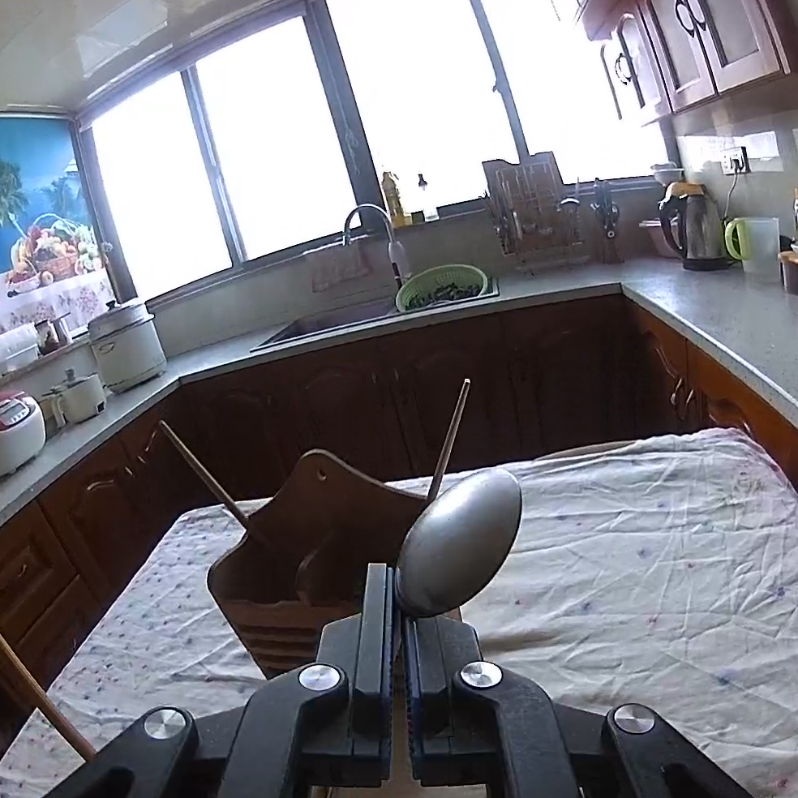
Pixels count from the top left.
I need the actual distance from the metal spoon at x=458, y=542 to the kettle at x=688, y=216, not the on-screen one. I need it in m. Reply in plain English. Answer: They're about 1.486 meters apart.
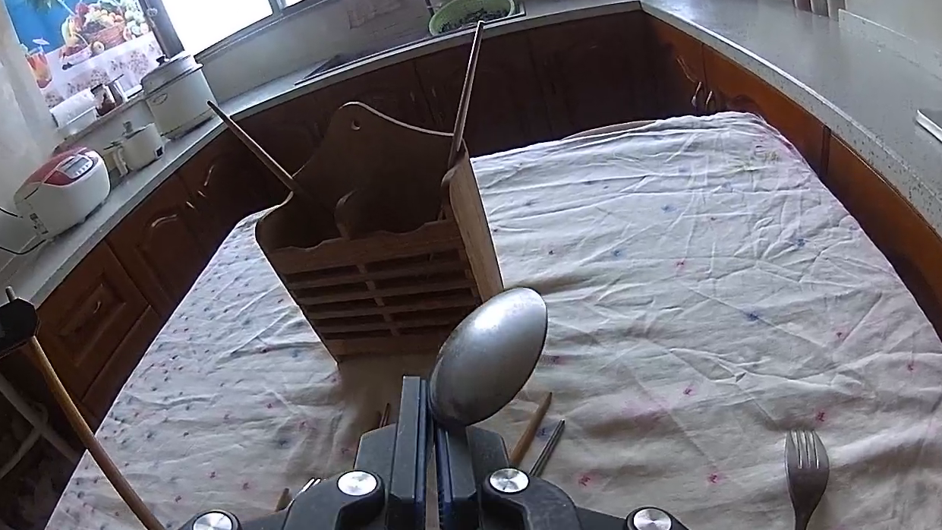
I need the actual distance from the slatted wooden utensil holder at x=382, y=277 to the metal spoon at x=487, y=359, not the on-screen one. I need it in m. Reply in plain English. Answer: They're about 0.220 meters apart.
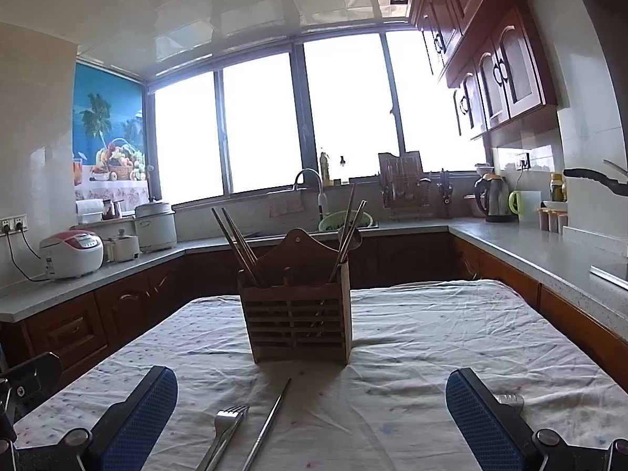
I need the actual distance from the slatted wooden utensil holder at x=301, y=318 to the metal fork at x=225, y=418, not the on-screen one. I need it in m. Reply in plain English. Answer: They're about 0.171 meters apart.
